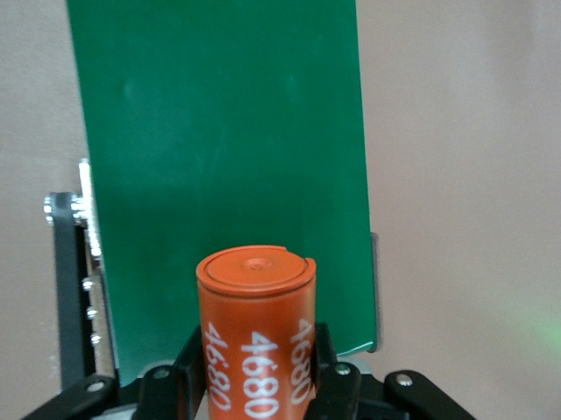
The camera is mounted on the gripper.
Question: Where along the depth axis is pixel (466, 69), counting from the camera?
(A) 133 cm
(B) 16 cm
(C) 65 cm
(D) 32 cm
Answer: (D) 32 cm

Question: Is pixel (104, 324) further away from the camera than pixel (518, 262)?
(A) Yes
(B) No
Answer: (B) No

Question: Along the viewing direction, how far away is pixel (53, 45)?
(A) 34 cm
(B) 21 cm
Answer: (B) 21 cm

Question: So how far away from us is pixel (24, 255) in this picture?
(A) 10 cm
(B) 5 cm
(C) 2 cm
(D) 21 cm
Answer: (D) 21 cm

